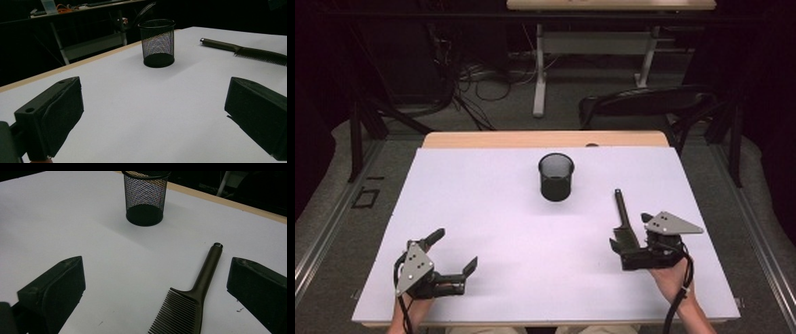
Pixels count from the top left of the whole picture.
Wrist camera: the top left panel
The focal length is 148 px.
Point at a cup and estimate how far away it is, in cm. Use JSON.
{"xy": [157, 42], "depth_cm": 33.8}
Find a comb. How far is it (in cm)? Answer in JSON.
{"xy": [247, 51], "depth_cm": 37.0}
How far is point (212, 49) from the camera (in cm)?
43.7
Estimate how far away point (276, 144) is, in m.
0.062
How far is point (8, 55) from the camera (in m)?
1.179
